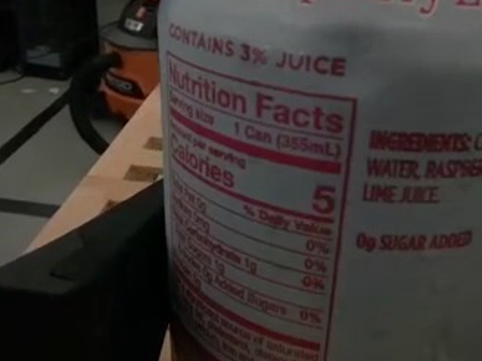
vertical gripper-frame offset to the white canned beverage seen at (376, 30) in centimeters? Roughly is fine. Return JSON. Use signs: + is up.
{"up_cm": 5}
